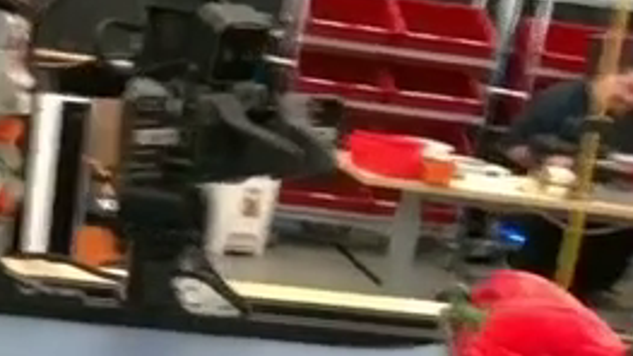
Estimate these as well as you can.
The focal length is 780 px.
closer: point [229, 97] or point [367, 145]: point [229, 97]
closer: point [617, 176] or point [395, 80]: point [617, 176]
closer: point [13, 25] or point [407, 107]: point [13, 25]
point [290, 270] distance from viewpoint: 3.98 meters
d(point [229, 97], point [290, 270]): 3.48 meters
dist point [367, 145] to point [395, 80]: 1.67 meters
